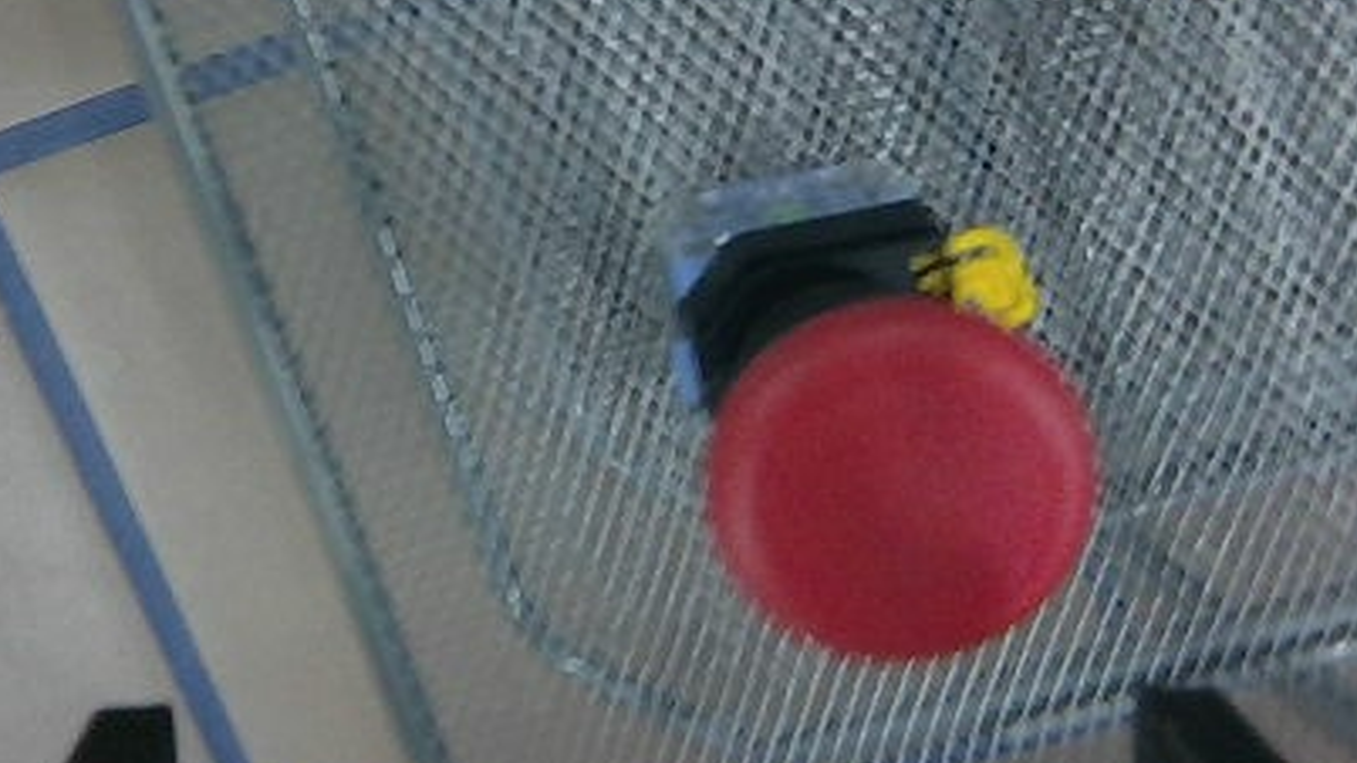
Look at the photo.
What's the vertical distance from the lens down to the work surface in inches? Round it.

14 inches

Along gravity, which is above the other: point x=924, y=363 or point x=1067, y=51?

point x=924, y=363

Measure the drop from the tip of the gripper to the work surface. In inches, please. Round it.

9 inches

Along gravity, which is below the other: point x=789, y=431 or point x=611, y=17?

point x=611, y=17

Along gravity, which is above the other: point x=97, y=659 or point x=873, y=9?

point x=873, y=9

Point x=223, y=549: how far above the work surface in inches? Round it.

0 inches

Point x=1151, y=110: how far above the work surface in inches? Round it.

1 inch

